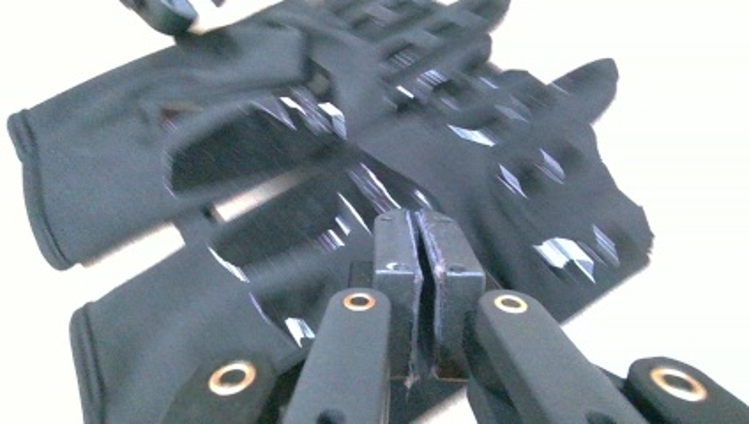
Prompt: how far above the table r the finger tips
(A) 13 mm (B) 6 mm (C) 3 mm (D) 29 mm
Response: (D)

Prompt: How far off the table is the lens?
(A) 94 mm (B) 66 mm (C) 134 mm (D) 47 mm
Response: (C)

